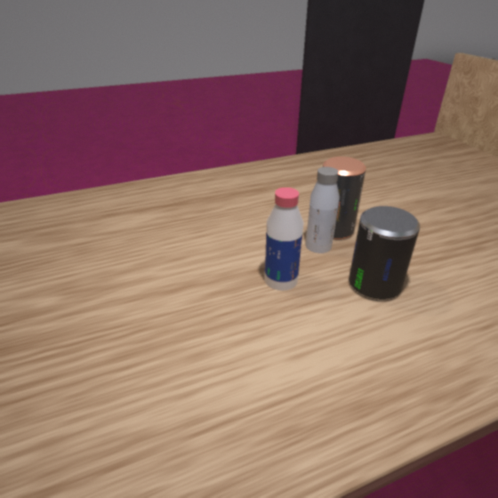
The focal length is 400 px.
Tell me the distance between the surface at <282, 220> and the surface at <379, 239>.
~12.1 cm.
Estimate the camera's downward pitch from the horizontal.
~35°.
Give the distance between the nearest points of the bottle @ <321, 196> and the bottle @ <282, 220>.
~6.4 cm.
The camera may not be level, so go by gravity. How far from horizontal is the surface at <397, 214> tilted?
~0°.
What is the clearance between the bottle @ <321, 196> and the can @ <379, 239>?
~6.0 cm.
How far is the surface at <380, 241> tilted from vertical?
~0°.
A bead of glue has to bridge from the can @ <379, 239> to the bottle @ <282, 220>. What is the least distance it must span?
~7.2 cm.
